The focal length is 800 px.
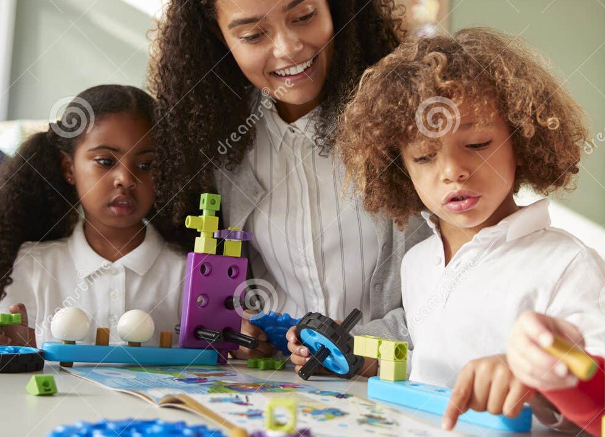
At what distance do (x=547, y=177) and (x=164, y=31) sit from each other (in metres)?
0.81

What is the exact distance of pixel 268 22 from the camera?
137 centimetres

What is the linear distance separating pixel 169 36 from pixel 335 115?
37 cm

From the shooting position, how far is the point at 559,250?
3.46 ft

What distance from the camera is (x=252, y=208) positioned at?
1.53m

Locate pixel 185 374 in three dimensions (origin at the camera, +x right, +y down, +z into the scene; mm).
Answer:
(-160, 215, 1112)

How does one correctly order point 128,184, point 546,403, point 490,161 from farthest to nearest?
1. point 128,184
2. point 490,161
3. point 546,403

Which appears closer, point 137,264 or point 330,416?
point 330,416

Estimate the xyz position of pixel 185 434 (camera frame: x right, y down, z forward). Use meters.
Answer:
(-0.10, 0.18, 0.68)

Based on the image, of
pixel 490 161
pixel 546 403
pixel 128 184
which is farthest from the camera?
pixel 128 184

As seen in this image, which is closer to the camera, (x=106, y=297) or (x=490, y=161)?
(x=490, y=161)

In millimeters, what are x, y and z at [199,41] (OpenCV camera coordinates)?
(-196, -339, 1545)

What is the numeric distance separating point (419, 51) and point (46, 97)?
249 centimetres

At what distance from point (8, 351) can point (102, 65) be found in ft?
7.70

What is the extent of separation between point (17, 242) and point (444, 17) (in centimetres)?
197

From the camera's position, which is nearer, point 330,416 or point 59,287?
point 330,416

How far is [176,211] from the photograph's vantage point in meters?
1.55

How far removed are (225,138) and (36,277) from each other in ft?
1.59

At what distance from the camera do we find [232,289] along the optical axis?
1304 millimetres

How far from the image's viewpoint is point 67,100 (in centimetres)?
321

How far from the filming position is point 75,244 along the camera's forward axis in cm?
165

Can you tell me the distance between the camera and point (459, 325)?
1.11 meters

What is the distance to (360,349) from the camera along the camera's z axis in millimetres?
1019
